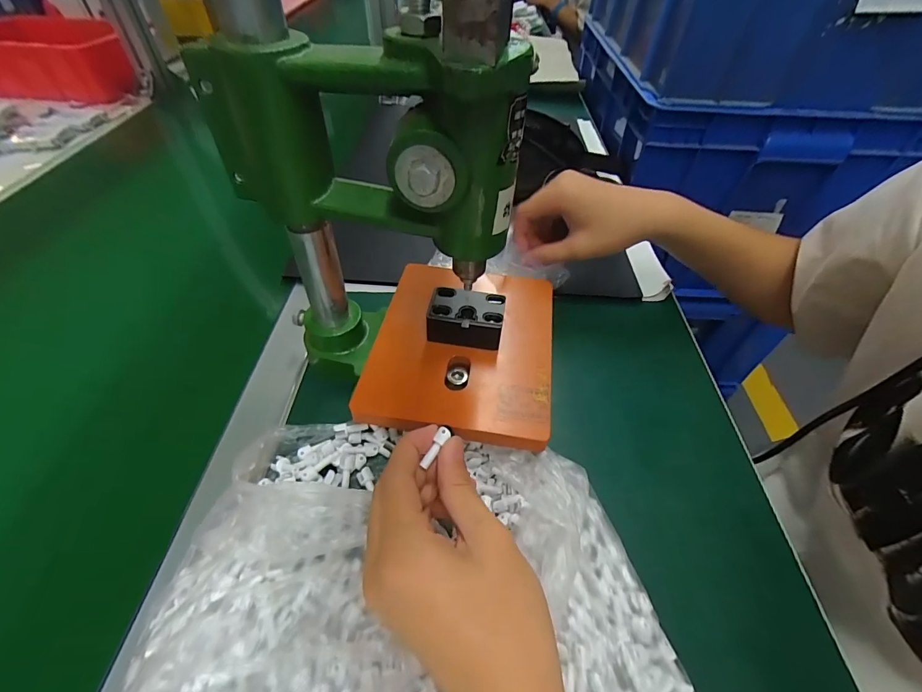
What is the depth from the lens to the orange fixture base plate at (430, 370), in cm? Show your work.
Opposite edges: (348, 403), (551, 403)
Real span across the line of sight ≈ 15.3 cm
Apparent span = 551 - 348 = 203 px
Focal length ≈ 410 px
Depth = focal length * real span / apparent span = 410 * 15.3 / 203 = 30.9 cm
